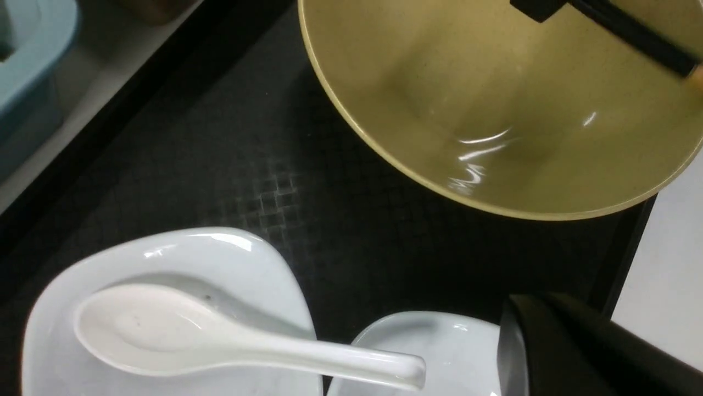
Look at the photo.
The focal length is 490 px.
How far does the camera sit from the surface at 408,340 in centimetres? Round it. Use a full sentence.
In this image, the depth of the surface at 408,340 is roughly 26 centimeters.
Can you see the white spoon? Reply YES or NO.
YES
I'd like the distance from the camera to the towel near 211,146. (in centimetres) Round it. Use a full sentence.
I'd need a view that shows the towel, and this one doesn't.
